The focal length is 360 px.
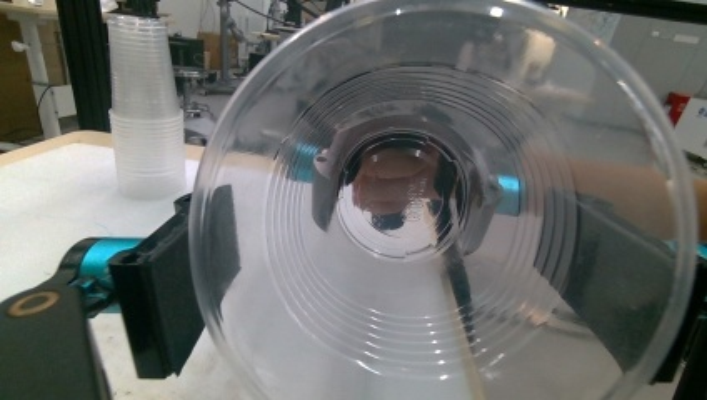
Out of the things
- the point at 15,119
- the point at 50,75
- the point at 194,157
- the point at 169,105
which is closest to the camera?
the point at 169,105

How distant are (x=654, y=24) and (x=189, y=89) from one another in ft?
16.473

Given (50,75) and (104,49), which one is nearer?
(104,49)

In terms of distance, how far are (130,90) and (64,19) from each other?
1.013 meters

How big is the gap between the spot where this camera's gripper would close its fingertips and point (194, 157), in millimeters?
512

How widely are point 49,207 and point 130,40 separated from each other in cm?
18.4

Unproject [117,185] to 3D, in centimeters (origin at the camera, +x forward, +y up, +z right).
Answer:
(41.8, 1.7, -27.5)

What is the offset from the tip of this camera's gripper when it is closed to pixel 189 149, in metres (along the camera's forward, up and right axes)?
(0.475, 0.091, -0.278)

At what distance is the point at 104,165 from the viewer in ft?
1.512

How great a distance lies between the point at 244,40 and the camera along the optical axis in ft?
11.520

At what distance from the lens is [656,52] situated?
13.549 ft

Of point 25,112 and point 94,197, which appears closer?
point 94,197

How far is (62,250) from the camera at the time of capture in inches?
11.82

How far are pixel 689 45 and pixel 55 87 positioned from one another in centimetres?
568.9

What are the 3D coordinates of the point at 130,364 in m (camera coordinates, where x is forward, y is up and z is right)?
(0.215, -0.099, -0.134)

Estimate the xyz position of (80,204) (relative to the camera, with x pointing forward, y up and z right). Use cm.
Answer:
(36.9, -0.4, -28.1)

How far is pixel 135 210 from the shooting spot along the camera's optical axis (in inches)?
14.73

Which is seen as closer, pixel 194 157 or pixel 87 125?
pixel 194 157

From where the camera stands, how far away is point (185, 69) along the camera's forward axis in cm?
268.9

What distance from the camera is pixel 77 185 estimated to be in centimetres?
40.4

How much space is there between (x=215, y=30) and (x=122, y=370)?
12.513 feet

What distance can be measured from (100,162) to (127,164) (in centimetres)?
12.3

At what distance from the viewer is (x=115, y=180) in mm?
429

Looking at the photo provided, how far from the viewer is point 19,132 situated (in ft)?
6.321

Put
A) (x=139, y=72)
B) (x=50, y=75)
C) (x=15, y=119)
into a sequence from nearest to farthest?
(x=139, y=72), (x=50, y=75), (x=15, y=119)

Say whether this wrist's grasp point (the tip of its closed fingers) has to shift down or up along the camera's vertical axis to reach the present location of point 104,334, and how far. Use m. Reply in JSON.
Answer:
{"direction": "down", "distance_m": 0.080}
